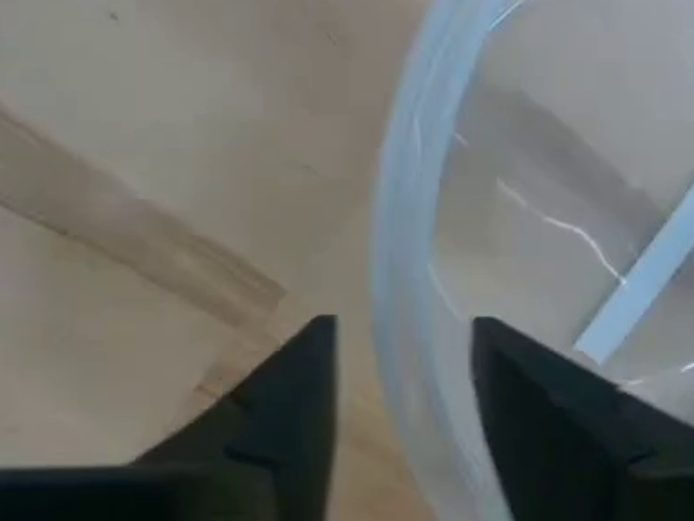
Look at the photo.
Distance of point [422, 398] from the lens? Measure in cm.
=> Roughly 15.9 cm.
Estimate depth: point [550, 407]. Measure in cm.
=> It's about 7.6 cm away.
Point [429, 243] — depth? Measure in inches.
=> Around 5.8 in.
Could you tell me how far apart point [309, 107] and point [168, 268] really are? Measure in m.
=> Looks like 0.051 m.
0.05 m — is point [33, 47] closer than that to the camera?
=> No.
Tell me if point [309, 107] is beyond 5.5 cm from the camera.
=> Yes.
